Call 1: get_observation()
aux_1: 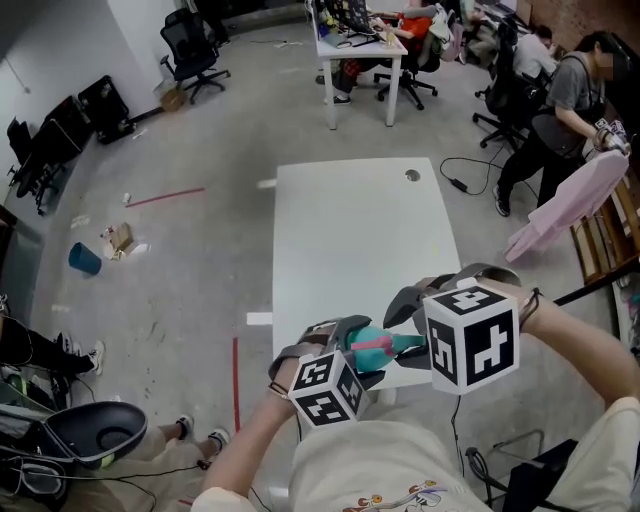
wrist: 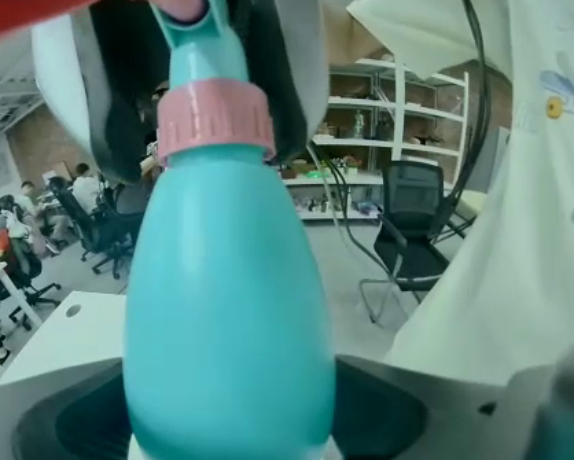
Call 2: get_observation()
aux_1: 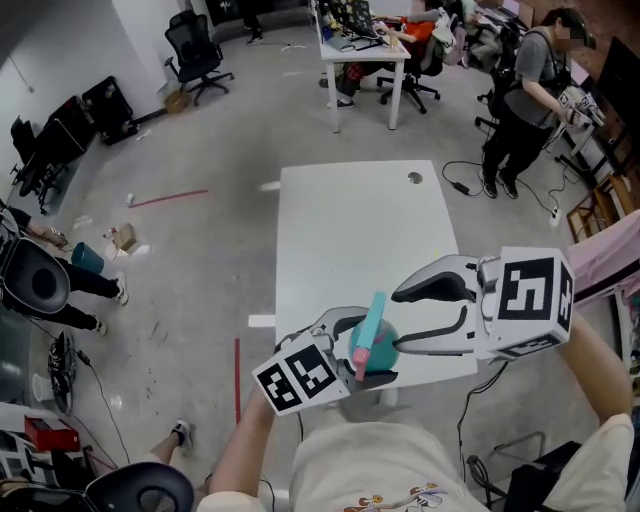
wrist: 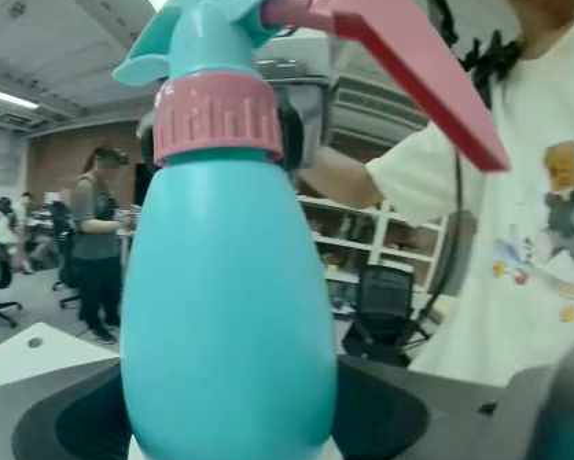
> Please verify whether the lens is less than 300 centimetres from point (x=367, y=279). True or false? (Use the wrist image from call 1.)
true
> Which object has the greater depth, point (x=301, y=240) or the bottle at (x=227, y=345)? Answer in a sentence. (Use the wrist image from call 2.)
Point (x=301, y=240) is deeper.
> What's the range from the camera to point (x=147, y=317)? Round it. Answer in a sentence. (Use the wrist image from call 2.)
Point (x=147, y=317) sits about 5 centimetres away.
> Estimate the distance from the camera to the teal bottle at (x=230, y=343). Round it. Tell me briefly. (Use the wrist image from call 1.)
Depth: 5 centimetres.
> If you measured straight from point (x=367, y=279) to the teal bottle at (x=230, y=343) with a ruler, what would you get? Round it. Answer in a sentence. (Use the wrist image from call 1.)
The distance is about 207 centimetres.
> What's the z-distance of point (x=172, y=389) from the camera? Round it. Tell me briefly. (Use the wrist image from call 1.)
Somewhere near 5 centimetres.
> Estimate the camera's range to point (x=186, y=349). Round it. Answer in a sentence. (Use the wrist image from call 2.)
It's roughly 5 centimetres from the lens.
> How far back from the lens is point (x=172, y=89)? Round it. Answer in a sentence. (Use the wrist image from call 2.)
I'd say 6 centimetres.
